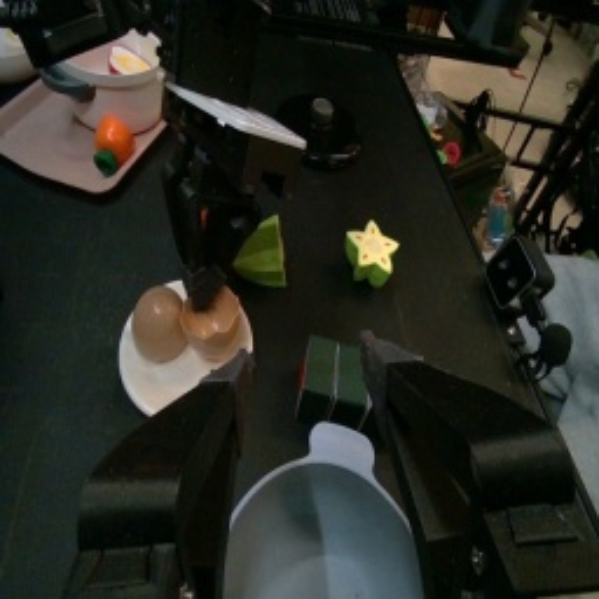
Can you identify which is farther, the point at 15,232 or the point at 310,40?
the point at 310,40

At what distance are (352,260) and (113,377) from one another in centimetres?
20.0

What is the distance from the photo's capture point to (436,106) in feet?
2.598

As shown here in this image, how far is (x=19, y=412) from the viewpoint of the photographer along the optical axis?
9.15 inches

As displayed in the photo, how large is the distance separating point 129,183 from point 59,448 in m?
0.192

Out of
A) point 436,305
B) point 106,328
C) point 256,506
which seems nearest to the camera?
point 256,506

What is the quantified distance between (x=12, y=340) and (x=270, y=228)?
0.192 m

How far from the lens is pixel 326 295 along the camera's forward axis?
12.38 inches

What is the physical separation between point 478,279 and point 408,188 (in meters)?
0.108

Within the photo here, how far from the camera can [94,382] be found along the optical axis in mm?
249

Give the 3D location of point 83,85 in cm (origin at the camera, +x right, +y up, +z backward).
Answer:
(-19.8, 14.8, -32.9)

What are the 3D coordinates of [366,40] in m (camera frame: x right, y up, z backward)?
(0.102, 0.306, -0.567)

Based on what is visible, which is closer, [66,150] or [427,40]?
[66,150]

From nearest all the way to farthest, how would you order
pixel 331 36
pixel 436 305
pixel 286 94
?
pixel 436 305
pixel 286 94
pixel 331 36

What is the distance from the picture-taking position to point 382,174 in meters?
0.409

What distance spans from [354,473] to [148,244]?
0.734 feet

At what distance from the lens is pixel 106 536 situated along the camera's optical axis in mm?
68

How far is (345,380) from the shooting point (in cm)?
23.7

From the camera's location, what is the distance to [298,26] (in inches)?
21.63

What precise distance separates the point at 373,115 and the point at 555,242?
963 mm

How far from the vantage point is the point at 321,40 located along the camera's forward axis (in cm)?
54.6

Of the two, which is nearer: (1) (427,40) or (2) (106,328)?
(2) (106,328)

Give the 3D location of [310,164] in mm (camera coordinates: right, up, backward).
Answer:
(10, 111, -394)
